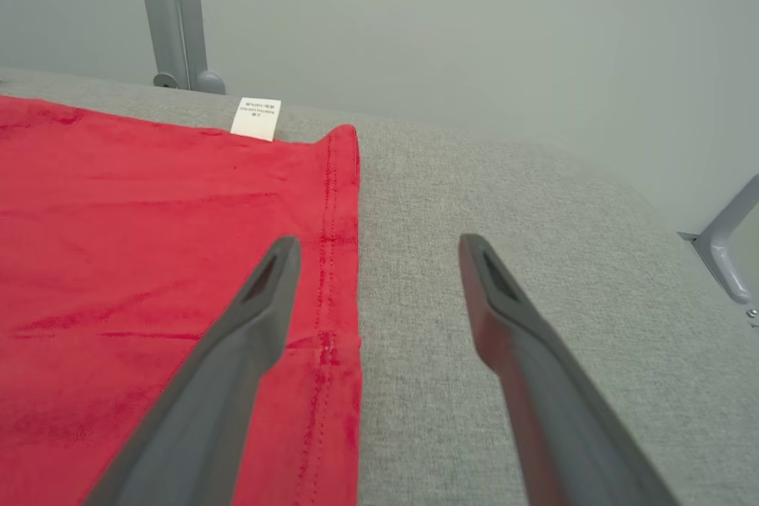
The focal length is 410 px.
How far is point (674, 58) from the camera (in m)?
0.576
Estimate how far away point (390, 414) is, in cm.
15.2
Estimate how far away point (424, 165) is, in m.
0.291
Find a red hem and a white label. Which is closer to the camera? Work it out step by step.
Red hem: pixel (338, 248), depth ~ 19.7 cm
White label: pixel (256, 118), depth ~ 26.3 cm
Compare the depths: 19.7 < 26.3
Answer: red hem
